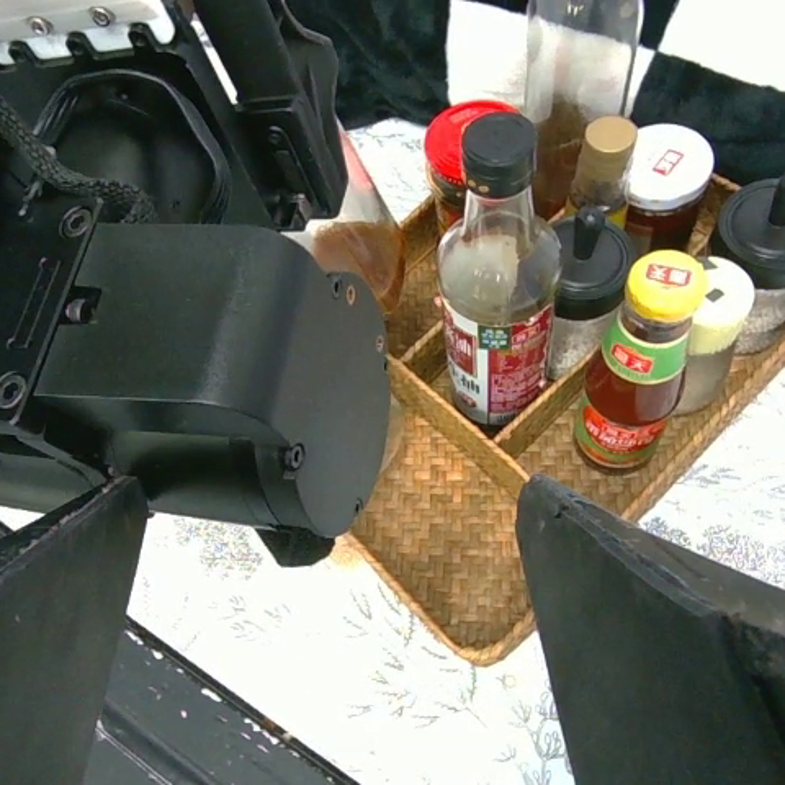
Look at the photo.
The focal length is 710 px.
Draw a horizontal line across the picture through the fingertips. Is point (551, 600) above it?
no
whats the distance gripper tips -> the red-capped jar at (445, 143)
13.8 inches
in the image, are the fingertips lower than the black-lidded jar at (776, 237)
yes
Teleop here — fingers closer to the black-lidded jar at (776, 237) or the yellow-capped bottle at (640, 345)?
the yellow-capped bottle
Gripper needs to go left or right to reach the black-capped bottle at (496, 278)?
right
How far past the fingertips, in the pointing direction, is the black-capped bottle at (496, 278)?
7.3 inches
